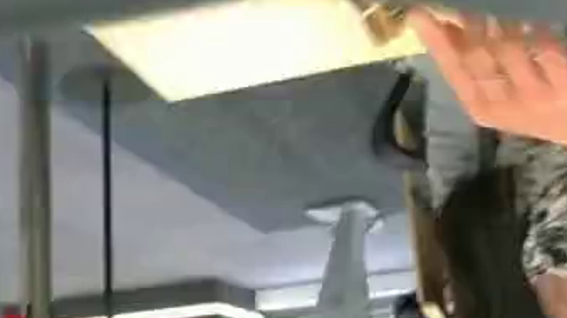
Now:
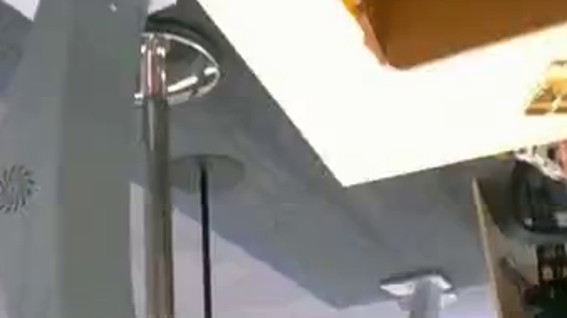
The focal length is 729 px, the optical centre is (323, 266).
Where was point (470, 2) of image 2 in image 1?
out of view
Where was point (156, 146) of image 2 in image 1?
[33, 54]
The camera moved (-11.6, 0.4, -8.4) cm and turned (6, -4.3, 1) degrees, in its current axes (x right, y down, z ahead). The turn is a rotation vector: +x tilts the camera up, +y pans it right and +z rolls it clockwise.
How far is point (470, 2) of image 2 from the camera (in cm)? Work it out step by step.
In image 1: out of view, so can't triangulate
Estimated depth: about 31.9 cm
